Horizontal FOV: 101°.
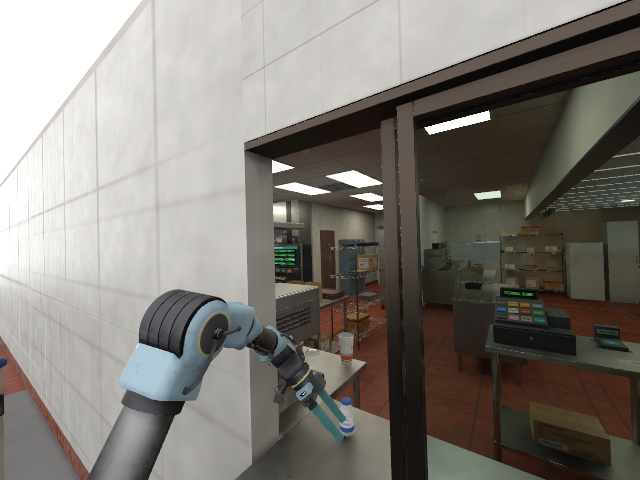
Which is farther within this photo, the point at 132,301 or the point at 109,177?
the point at 109,177

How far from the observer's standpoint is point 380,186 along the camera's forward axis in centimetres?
541.5

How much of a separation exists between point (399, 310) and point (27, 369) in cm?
465.9

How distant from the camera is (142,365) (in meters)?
0.342

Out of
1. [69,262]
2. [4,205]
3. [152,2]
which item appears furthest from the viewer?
[4,205]

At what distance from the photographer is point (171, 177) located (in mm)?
1102

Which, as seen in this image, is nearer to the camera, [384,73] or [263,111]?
[384,73]

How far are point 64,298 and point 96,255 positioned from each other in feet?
2.887

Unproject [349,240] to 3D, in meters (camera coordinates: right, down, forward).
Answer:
(0.891, 0.015, 7.971)

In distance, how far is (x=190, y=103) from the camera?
1.013 metres

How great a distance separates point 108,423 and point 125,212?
1.258 metres

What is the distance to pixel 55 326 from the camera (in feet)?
7.574

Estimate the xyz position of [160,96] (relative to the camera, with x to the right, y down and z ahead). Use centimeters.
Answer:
(-69.7, -62.7, 115.4)

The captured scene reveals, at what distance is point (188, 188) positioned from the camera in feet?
3.363

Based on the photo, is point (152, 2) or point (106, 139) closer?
point (152, 2)

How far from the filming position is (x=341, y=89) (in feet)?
2.055

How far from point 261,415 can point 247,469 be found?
0.140m

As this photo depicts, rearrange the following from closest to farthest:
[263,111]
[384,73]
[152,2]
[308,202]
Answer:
[384,73] → [263,111] → [152,2] → [308,202]

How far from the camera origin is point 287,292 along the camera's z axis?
123.7cm

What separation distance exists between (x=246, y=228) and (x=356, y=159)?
3.057m

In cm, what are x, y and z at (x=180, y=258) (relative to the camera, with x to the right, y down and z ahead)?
(-56.2, 7.5, 106.4)

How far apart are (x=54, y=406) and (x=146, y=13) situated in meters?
3.180

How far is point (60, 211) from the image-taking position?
2181 millimetres
